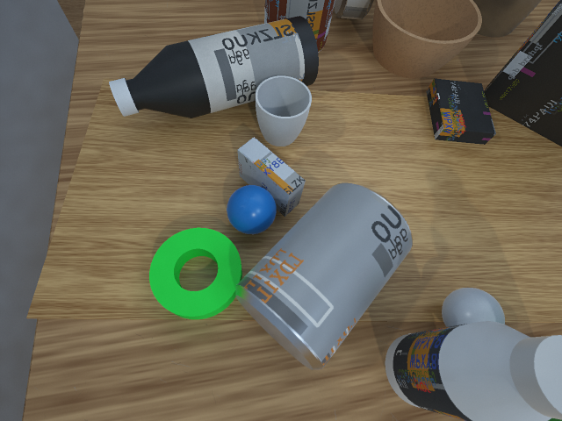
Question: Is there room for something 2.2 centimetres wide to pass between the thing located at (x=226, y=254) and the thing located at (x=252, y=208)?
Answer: no

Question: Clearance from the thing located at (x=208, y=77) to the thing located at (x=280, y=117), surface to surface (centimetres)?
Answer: ~0.6 centimetres

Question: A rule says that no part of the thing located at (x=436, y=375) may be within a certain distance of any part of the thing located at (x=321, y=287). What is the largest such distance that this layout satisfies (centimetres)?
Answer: ~3.5 centimetres

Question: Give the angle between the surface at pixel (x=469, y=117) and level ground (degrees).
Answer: ~0°

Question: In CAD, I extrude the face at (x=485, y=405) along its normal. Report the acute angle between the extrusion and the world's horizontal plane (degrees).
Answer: ~24°

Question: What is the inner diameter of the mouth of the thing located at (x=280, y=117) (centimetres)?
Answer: ~4.5 centimetres

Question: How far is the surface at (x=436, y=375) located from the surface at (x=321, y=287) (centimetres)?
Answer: ~7.5 centimetres

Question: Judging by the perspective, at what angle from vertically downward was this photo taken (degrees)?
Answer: ~25°

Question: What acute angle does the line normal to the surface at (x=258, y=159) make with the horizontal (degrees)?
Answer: ~89°

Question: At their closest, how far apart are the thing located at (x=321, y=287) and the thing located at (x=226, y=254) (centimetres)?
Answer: ~0.6 centimetres

